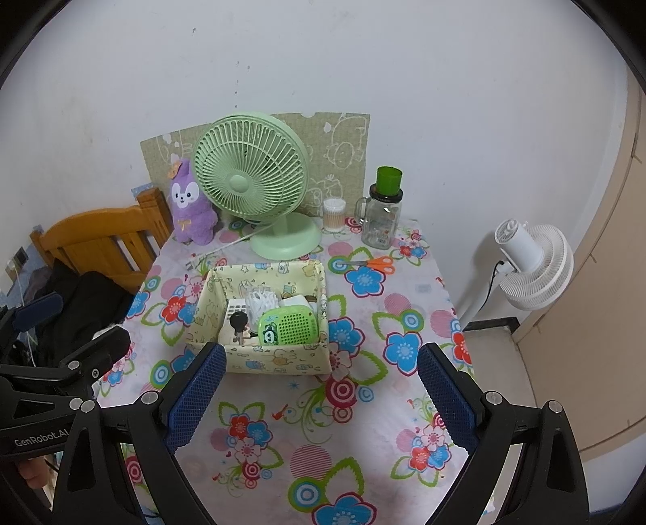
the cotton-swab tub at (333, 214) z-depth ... 23 in.
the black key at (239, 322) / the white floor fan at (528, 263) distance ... 30 in.
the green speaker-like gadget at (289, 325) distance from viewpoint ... 14 in.
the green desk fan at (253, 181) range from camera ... 14 in.
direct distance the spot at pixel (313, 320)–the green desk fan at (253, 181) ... 9 in.
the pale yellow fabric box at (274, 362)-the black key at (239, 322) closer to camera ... The pale yellow fabric box.
